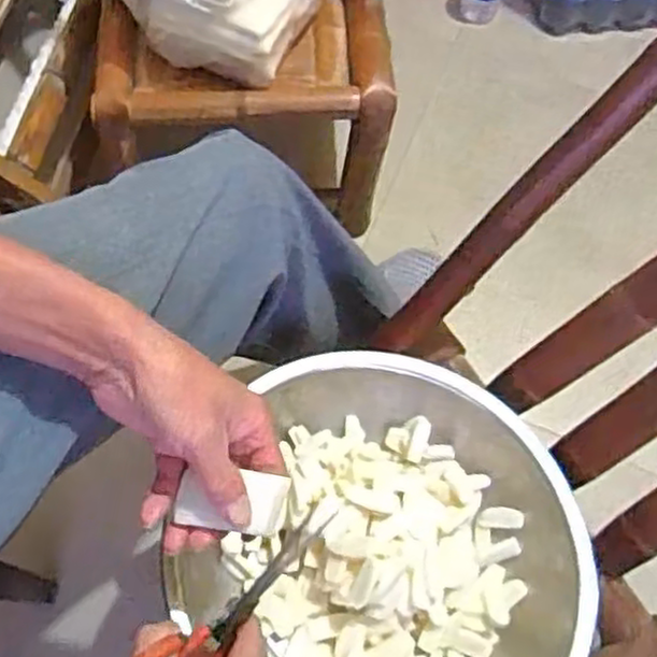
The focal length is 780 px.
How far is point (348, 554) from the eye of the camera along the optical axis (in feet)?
2.031

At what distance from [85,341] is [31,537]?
0.649 metres

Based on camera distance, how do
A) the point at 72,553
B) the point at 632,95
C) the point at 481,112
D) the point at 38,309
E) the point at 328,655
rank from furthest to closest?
the point at 481,112 > the point at 72,553 > the point at 328,655 > the point at 632,95 > the point at 38,309

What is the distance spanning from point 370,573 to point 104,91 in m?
0.628

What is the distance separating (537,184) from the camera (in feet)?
1.981

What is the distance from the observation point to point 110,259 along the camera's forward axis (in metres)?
0.526

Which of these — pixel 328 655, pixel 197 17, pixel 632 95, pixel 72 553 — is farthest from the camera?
pixel 72 553

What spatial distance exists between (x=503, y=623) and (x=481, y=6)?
3.416 ft

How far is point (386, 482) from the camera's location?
678 millimetres

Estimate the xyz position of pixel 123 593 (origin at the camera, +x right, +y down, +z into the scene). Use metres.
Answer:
(-0.255, 0.327, 0.945)

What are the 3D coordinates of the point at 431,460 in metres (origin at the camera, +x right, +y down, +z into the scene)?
(0.092, 0.120, 0.711)

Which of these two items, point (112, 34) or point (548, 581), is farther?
point (112, 34)

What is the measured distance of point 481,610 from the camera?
0.670 meters

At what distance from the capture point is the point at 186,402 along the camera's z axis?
444 millimetres

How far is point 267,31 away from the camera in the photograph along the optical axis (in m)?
0.877

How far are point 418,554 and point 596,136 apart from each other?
1.170 feet

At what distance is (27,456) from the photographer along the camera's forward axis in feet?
1.600

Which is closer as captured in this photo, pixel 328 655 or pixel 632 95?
pixel 632 95

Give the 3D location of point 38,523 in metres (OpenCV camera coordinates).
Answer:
(-0.378, 0.254, 0.988)

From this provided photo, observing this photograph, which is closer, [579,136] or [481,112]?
[579,136]

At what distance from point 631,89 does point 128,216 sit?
1.180 ft

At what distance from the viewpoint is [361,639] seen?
64.4 cm

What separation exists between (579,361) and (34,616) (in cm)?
69.9
